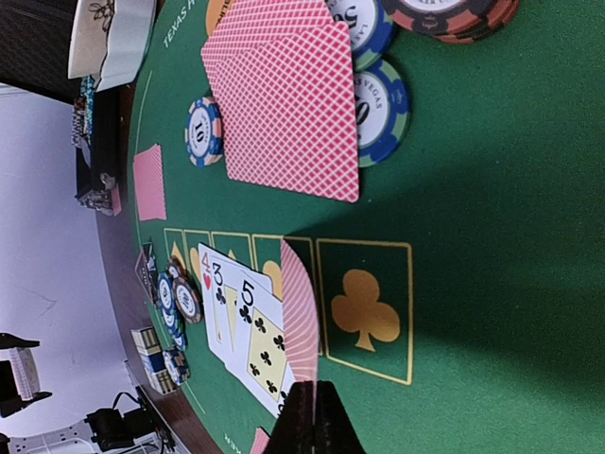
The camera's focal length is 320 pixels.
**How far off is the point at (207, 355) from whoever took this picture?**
Approx. 9.4 inches.

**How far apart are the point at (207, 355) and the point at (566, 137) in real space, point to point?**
Approx. 10.4 inches.

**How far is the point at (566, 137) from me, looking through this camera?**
Approx. 2.4 inches.

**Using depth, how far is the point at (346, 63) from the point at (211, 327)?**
Approx. 7.8 inches.

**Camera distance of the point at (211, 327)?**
Approx. 8.7 inches.

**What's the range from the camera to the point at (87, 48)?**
Approx. 8.5 inches.

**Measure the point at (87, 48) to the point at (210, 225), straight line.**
Approx. 8.6 inches.

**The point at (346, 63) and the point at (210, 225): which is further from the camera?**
The point at (210, 225).

